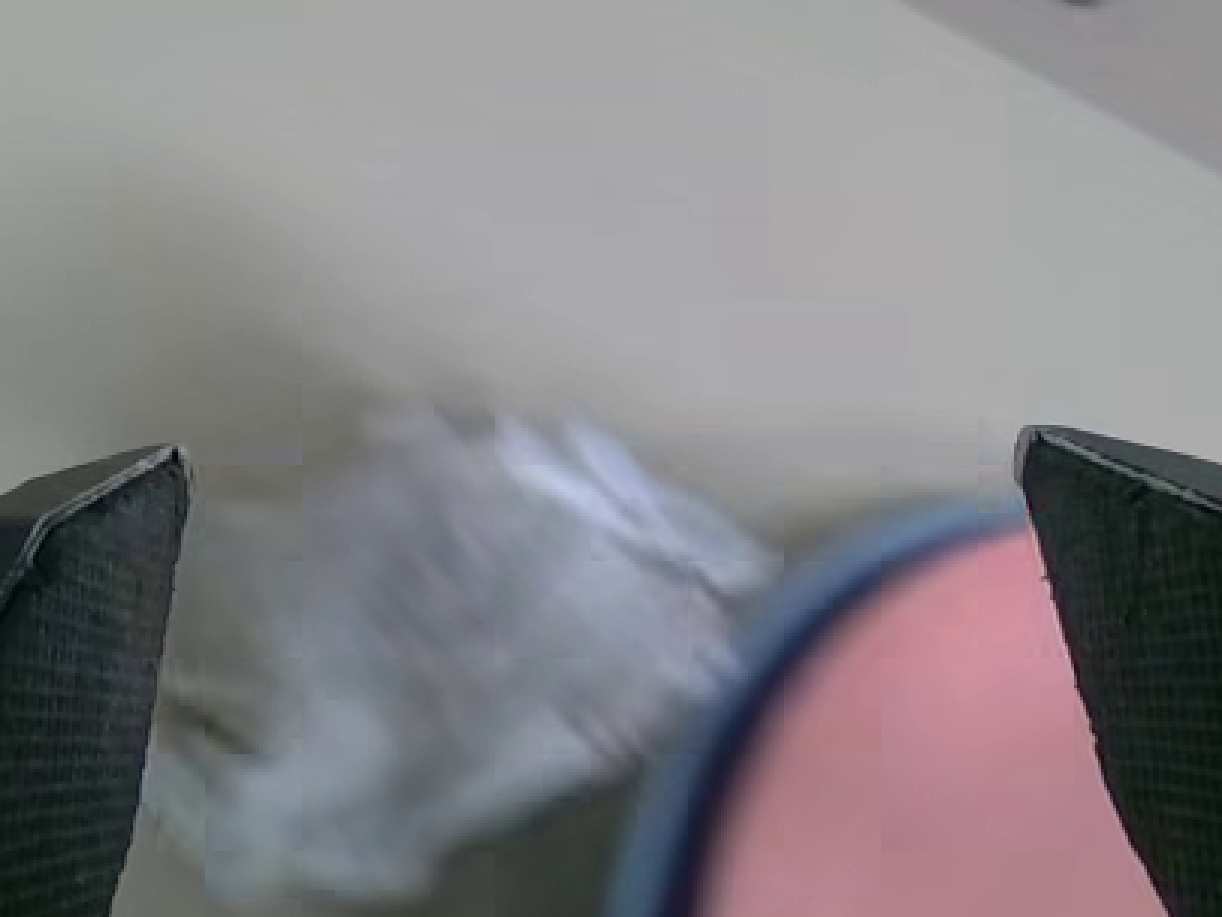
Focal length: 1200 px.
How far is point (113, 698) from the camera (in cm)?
8.3
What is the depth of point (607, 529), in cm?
16.4
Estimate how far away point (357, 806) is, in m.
0.147
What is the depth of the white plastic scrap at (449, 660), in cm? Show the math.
Real size ≈ 5.1 cm
Endpoints: (334, 476), (540, 807)
Size in pixels = sqrt((540 - 334)^2 + (807 - 476)^2) = 390 px
Depth = focal length * real size / size in pixels = 1200 * 5.1 / 390 = 15.7 cm
